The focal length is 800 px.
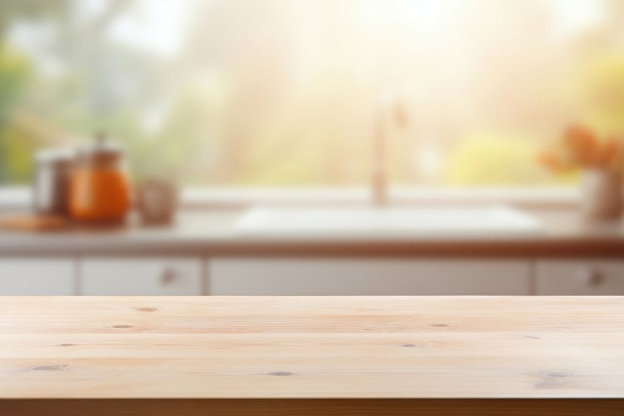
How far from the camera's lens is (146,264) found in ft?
6.86

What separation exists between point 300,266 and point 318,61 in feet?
3.60

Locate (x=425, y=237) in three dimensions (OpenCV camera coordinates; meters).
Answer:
(0.29, 0.08, 2.07)

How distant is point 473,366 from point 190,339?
0.95 ft

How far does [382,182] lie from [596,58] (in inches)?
36.7

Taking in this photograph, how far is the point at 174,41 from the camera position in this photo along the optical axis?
9.63 feet

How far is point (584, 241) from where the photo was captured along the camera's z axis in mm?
2041

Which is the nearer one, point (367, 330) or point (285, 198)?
point (367, 330)

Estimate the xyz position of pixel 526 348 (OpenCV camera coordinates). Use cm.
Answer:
(21, 14, 80)

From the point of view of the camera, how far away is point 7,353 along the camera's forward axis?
78 cm

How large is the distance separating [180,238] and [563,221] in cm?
113

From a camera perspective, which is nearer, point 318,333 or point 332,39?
point 318,333

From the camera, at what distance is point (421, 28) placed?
2924mm

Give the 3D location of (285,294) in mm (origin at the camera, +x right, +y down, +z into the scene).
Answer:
(-70, 223, 2076)

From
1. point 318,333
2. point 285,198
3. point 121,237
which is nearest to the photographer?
point 318,333

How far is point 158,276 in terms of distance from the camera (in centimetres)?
209

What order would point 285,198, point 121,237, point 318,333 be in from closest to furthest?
point 318,333 → point 121,237 → point 285,198

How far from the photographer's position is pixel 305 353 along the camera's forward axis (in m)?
0.77

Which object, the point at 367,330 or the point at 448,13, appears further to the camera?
the point at 448,13

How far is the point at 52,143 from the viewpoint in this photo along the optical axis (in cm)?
296

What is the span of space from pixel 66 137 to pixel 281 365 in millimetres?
2429

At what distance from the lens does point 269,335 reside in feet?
2.76

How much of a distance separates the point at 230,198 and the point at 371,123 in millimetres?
586
